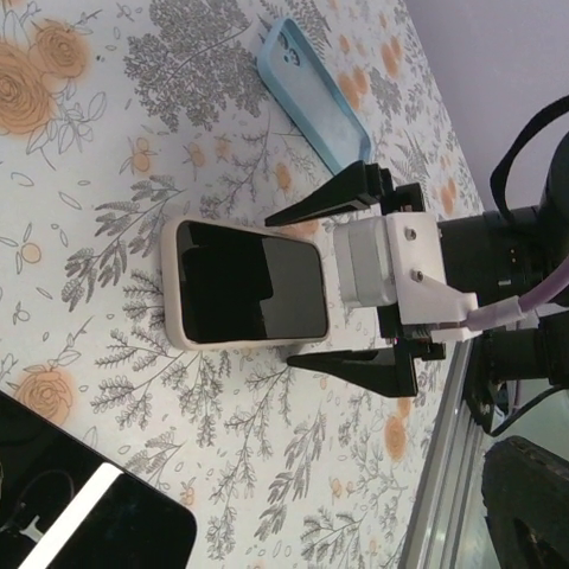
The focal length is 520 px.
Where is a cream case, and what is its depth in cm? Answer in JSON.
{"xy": [253, 282], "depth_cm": 32.6}
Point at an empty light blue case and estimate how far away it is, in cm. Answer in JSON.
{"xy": [312, 95], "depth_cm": 44.5}
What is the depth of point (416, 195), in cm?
28.6
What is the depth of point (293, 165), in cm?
40.5
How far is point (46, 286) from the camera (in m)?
0.231
